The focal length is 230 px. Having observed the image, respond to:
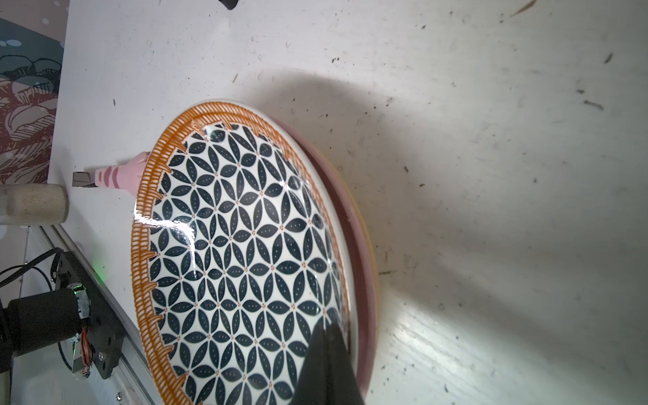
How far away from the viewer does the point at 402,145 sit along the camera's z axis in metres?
0.133

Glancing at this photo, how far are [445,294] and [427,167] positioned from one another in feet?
0.211

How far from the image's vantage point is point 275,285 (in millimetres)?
152

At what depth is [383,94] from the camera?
0.454ft

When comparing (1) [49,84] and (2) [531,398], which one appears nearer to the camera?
(2) [531,398]

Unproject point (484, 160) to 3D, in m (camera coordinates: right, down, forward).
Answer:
(0.080, -0.019, 0.115)

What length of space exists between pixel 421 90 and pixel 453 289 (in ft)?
0.334

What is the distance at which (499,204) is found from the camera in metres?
0.112

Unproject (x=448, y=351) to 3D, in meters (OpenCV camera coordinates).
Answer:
(0.066, 0.074, 0.124)

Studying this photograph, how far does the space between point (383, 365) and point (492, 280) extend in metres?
0.077

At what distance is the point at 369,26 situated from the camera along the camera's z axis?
142 mm

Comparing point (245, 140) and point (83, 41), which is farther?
point (83, 41)

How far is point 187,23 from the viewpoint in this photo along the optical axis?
0.232 m

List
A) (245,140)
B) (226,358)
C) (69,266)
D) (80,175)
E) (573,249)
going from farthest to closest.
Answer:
1. (69,266)
2. (80,175)
3. (226,358)
4. (245,140)
5. (573,249)

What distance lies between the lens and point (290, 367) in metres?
0.144

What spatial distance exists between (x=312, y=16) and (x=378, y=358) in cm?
21.3

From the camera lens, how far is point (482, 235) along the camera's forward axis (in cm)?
11.6
